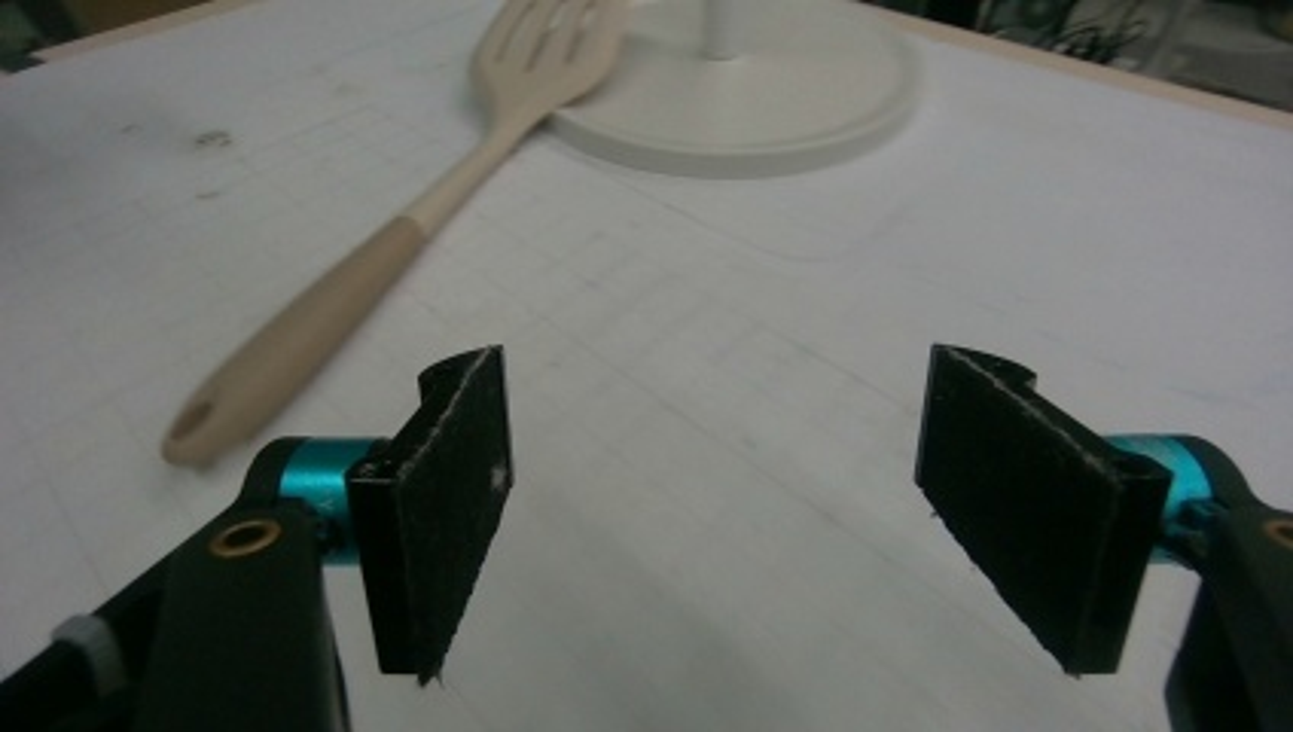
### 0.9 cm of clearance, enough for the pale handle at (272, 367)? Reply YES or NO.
NO

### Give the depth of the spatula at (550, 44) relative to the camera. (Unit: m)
0.333 m

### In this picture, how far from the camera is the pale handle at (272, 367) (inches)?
8.2 in

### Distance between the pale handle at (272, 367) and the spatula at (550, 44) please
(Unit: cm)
21.6 cm

